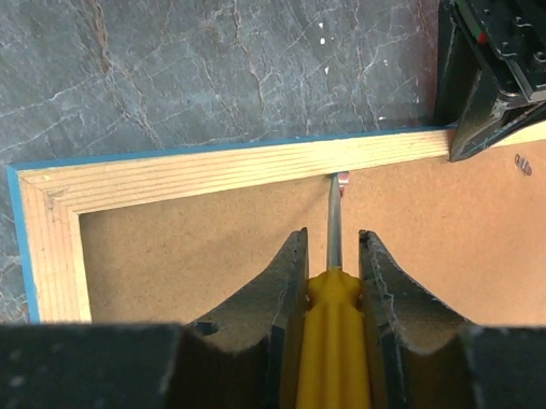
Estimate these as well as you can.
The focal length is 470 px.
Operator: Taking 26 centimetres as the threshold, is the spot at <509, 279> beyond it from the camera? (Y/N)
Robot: Y
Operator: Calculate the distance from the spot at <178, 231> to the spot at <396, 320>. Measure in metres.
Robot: Around 0.123 metres.
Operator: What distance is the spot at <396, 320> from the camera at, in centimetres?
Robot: Maybe 7.6 centimetres.
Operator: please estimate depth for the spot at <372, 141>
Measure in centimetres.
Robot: Depth: 22.5 centimetres.
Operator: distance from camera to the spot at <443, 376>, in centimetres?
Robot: About 3.8 centimetres.
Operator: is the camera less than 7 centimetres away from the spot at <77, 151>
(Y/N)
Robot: N
